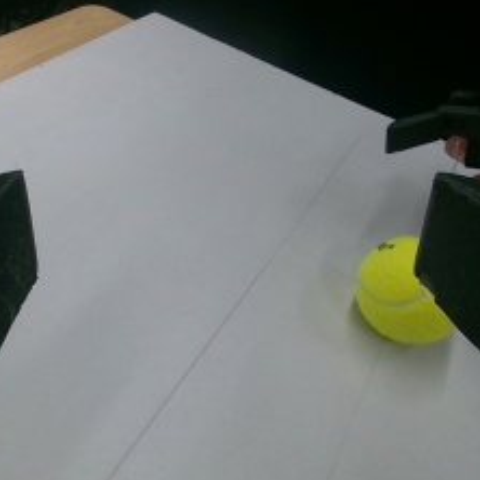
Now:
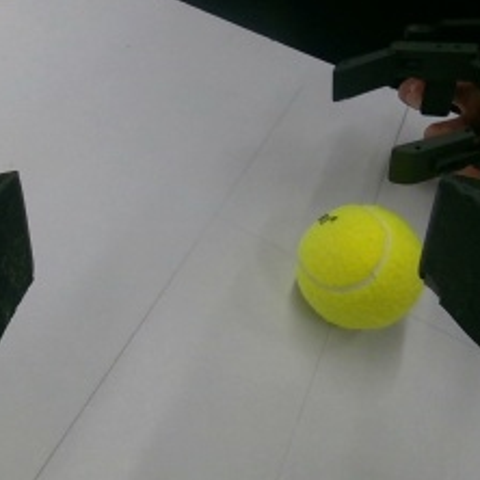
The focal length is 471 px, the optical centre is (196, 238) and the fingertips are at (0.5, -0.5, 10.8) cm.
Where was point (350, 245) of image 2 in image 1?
[404, 267]
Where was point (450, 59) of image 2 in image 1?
out of view
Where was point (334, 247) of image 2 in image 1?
[390, 269]
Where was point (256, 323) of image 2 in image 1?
[319, 332]
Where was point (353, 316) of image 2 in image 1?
[405, 330]
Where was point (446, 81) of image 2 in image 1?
out of view
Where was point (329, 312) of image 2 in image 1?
[384, 326]
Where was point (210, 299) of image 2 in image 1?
[280, 309]
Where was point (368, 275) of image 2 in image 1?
[420, 293]
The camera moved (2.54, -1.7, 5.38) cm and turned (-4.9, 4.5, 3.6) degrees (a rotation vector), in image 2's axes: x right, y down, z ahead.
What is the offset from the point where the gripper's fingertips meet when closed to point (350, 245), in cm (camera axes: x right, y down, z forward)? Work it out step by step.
In image 1: (404, 267)
Lens distortion: small
Corrected for the turn = (404, 267) rotated by (4.9, -4.5, -3.6) degrees = (361, 215)
Disparity in y = 215 − 245 = -30 px
Pixels from centre = 215 − 238 = -23 px
Depth = (focal length × move down − pixels from centre × move ahead) ÷ disparity = (471 × (-1.7) − (-23) × 5.38) ÷ (-30) = (-800.7 − (-123.74)) ÷ (-30) = -676.96 ÷ (-30) = 22.6 cm
Right of the camera = (x − centre x) × depth ÷ focal length = (350 − 196) × 22.6 ÷ 471 = 7.4 cm
Down from the camera = (y − centre y) × depth ÷ focal length = (245 − 238) × 22.6 ÷ 471 = 0.3 cm
Offset = (right, down, depth) − fingertips = (7.4, 0.3, 22.6) − (0.5, -0.5, 10.8) = (6.9, 0.8, 11.8) cm
Between the fingers? no
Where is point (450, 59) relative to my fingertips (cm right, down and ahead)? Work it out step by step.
In image 1: out of view, so can't triangulate
Depth by eye ≈ 28.3 cm
Right of the camera ≈ 15.4 cm
Down from the camera ≈ -10.9 cm
Offset = (right, down, depth) − fingertips = (15.4, -10.9, 28.3) − (0.5, -0.5, 10.8) = (14.9, -10.4, 17.5) cm
Between the fingers? no
